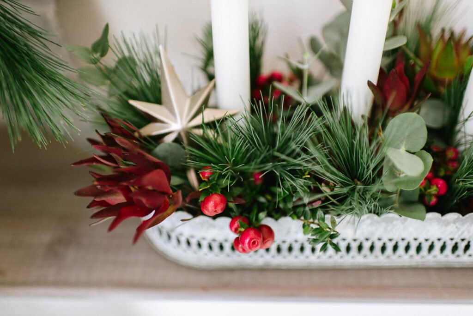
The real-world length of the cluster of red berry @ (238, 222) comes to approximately 64mm.
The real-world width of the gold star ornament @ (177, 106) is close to 77mm.
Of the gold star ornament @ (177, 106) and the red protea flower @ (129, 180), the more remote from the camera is the gold star ornament.
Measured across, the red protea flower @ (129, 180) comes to 73mm.
